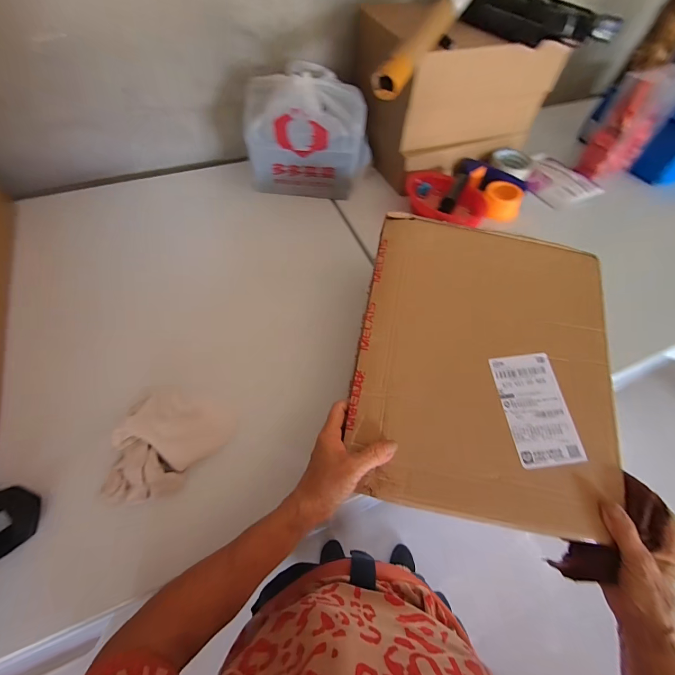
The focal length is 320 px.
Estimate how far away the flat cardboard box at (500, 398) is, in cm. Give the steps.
Edges: (483, 230), (483, 522)
True size ≈ 36.5 cm
Size in the image = 522 - 230 = 292 px
Distance = focal length * true size / size in the image = 320 * 36.5 / 292 = 40.0 cm
